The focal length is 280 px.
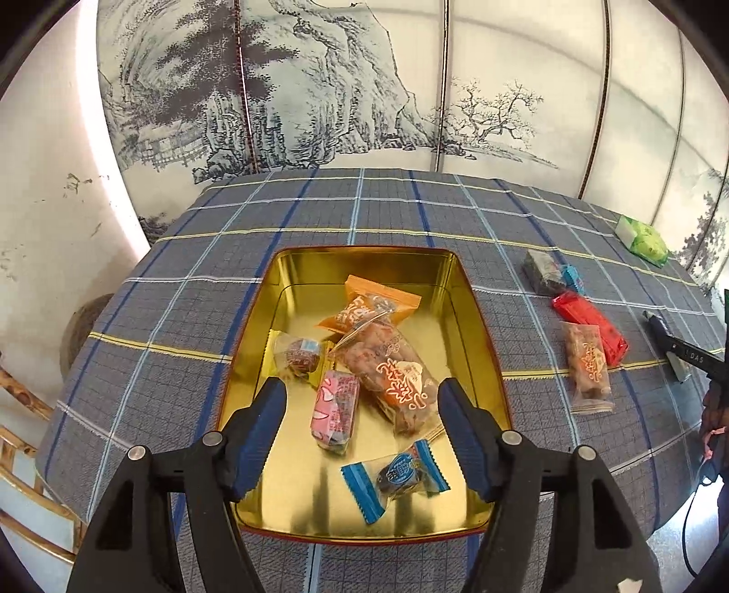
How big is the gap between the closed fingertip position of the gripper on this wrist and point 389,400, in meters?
0.055

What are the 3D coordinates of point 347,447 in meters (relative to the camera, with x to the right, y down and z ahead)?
(-0.011, 0.098, 0.183)

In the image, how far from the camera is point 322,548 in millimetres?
130

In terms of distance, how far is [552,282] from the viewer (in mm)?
271

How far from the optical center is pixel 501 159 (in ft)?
2.050

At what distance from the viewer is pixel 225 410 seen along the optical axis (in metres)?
0.151

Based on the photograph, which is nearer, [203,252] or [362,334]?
[362,334]

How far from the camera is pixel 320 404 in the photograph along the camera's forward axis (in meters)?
0.171

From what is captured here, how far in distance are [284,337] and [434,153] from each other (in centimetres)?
66.3

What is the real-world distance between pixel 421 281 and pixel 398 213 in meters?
0.174

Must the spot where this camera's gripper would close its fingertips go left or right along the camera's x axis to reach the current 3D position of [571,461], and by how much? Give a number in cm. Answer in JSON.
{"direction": "right", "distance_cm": 6.6}

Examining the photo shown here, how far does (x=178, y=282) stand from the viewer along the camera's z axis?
0.307 metres

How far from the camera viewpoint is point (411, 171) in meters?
0.559

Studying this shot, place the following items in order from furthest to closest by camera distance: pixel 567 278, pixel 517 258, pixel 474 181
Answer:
pixel 474 181 > pixel 517 258 > pixel 567 278

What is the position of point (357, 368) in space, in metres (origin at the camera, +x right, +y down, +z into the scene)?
(-0.004, 0.039, 0.189)

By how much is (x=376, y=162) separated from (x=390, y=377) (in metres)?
0.653

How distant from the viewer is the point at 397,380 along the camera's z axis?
18.1 centimetres

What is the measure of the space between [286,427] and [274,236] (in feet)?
0.882

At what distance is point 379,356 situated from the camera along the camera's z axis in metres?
0.191

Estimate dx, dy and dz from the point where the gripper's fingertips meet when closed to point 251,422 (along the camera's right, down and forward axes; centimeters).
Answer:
(-3.6, 0.2, -5.0)

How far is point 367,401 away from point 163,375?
194mm

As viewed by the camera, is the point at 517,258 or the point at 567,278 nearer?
the point at 567,278

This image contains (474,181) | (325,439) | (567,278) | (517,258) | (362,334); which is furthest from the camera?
(474,181)

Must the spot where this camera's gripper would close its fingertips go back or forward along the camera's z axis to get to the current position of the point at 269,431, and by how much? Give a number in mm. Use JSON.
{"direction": "back", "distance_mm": 41}

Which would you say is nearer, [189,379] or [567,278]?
[189,379]

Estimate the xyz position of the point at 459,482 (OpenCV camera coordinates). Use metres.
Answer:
(0.068, 0.120, 0.161)

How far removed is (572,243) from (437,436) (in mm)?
422
